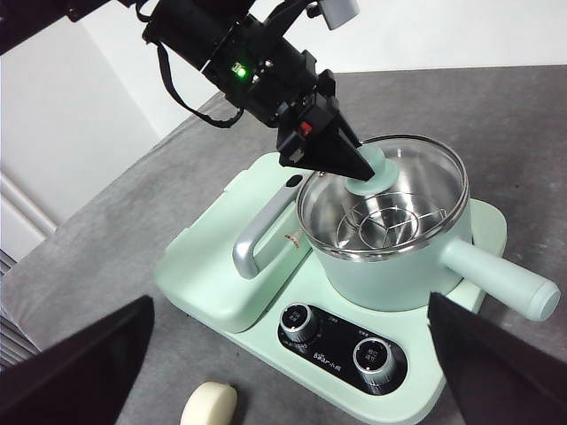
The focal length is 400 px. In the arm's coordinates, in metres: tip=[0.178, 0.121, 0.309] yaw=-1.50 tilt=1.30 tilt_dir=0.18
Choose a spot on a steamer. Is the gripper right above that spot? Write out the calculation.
Steamer: pixel (390, 258)
Spot straight below the gripper: below the picture
Error right in the picture ≈ 0.026 m
Error up in the picture ≈ 0.154 m
Picture right, in the arm's axes = (cos(yaw), sin(yaw)) = (cos(-1.50), sin(-1.50)) = (0.071, -0.997)
Picture up, in the arm's axes = (-sin(yaw), cos(yaw)) = (0.997, 0.071)
Move = error right × picture right + error up × picture up = 0.026 × (0.071, -0.997) + 0.154 × (0.997, 0.071) = (0.155, -0.015) m
Target = tip + move = (0.178, 0.121) + (0.155, -0.015) = (0.333, 0.106) m
Length of the move = √(0.155² + (-0.015)²) = 0.156 m
Lined up (within 0.02 m)? 0.156 ≥ 0.02, so no
